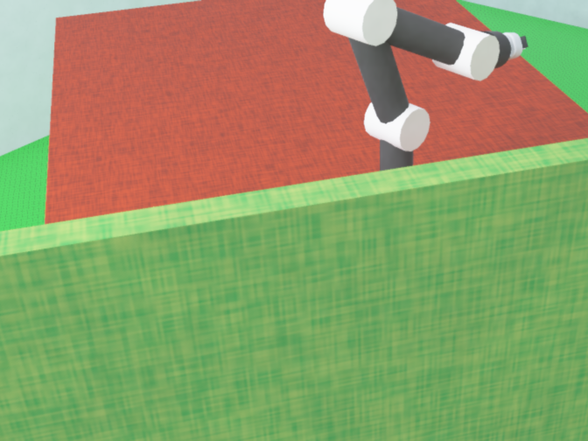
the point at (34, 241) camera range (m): 0.4
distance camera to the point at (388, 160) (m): 1.4
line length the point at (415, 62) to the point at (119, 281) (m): 1.7
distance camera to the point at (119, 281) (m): 0.4
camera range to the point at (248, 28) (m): 2.3
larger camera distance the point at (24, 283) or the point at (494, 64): point at (494, 64)
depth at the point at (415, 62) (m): 2.0
